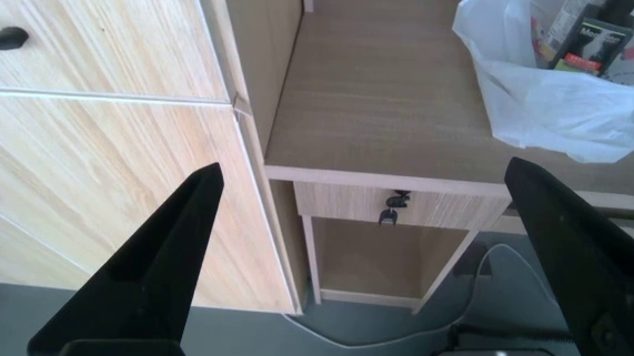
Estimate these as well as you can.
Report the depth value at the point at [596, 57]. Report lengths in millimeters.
455 millimeters
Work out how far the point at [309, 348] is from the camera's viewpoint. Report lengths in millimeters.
952 millimeters
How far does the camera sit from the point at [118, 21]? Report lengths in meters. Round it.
0.28 meters
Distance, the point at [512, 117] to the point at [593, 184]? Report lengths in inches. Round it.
5 inches
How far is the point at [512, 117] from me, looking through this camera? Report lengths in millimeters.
422 millimeters
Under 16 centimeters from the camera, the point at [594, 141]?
No
